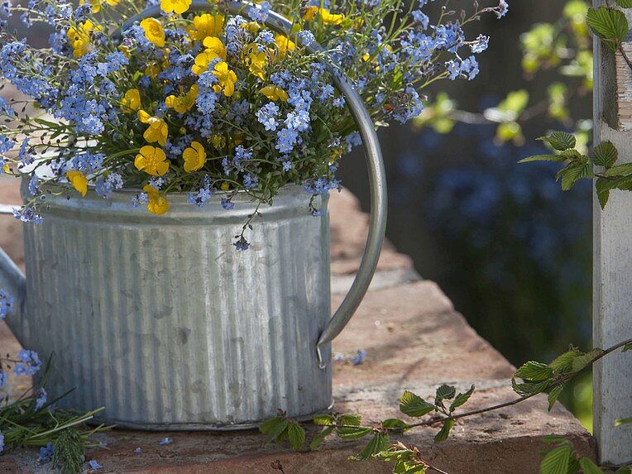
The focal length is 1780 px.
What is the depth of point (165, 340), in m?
1.289
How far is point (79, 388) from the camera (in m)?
1.329
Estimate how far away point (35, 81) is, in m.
1.263
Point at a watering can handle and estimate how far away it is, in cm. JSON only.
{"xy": [369, 155], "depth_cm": 122.9}
